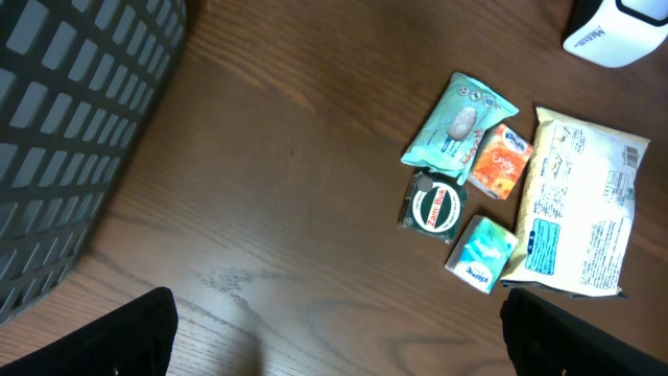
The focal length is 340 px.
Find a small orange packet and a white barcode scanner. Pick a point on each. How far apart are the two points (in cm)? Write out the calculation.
Small orange packet: at (506, 151), depth: about 38.1 cm
White barcode scanner: at (618, 29), depth: about 37.8 cm
Difference in the image plane: about 18.6 cm
Depth difference = 38.1 - 37.8 = 0.3 cm
Straight-line distance = sqrt(difference in the image plane^2 + depth difference^2) = sqrt(18.6^2 + 0.3^2) = 18.6 cm
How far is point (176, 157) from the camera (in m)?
0.369
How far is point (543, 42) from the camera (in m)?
0.426
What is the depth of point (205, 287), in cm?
37.3
